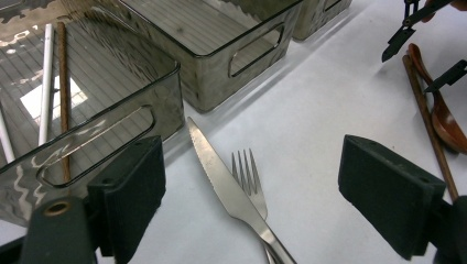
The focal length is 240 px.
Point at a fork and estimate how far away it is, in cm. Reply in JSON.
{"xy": [250, 184], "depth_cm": 21.3}
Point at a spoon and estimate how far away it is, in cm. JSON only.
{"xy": [446, 127], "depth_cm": 24.2}
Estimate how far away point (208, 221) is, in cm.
19.5
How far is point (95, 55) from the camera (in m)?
0.286
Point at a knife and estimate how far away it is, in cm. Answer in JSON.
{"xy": [234, 199], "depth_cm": 19.2}
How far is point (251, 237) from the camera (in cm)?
19.1
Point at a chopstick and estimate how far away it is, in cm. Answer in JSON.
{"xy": [412, 75], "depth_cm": 30.5}
